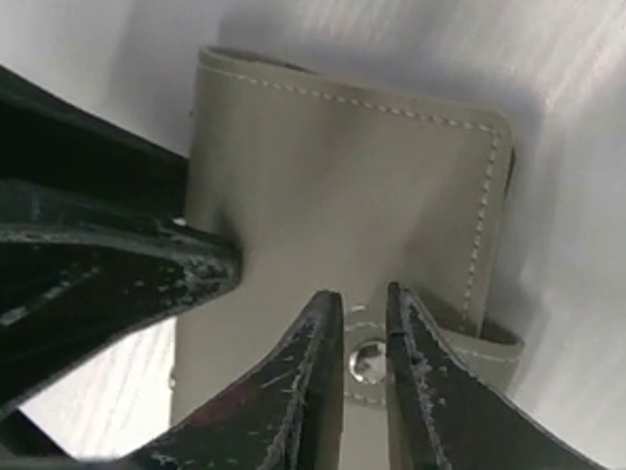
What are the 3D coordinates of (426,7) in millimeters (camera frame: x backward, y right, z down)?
(-172, 24, -48)

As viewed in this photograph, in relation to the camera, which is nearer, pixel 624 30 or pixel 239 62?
pixel 624 30

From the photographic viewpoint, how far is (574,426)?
0.598 feet

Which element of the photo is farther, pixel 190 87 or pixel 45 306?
pixel 190 87

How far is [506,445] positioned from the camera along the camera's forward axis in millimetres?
81

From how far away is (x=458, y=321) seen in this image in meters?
0.174

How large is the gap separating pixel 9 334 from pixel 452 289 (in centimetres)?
9.1

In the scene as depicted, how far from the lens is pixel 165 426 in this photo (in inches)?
9.84

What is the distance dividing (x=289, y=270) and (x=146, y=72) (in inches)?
2.64

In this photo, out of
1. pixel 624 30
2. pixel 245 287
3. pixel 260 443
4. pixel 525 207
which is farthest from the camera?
pixel 245 287

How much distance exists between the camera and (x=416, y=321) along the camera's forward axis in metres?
0.126

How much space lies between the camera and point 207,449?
0.266 feet

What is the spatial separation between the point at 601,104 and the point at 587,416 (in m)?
0.069

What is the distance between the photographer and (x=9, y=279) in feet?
0.547

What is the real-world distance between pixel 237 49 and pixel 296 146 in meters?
0.035

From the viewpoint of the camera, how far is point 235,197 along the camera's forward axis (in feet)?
0.630

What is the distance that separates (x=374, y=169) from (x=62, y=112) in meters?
0.069

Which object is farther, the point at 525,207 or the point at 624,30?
the point at 525,207

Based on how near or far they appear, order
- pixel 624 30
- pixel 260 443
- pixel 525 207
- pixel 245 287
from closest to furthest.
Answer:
pixel 260 443, pixel 624 30, pixel 525 207, pixel 245 287

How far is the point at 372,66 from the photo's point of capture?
18.2cm

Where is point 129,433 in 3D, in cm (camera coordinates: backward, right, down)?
(-25.9, -5.5, 6.0)

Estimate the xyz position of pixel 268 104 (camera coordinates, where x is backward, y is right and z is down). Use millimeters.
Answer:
(-179, -9, -28)
